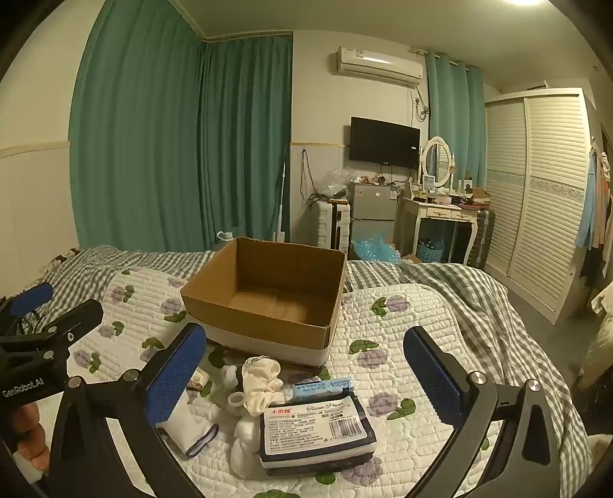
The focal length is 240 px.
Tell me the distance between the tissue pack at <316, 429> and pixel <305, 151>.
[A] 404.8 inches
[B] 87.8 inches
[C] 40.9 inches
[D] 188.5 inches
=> B
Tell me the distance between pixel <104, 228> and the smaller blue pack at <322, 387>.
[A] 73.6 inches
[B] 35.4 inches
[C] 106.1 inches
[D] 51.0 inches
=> D
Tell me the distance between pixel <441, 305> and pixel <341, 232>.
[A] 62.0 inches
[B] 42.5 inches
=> A
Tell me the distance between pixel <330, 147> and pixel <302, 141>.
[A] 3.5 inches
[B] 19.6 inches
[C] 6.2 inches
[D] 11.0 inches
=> D
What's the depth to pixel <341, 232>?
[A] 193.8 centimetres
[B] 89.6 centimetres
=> A
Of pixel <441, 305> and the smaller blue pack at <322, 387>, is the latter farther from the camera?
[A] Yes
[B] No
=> B
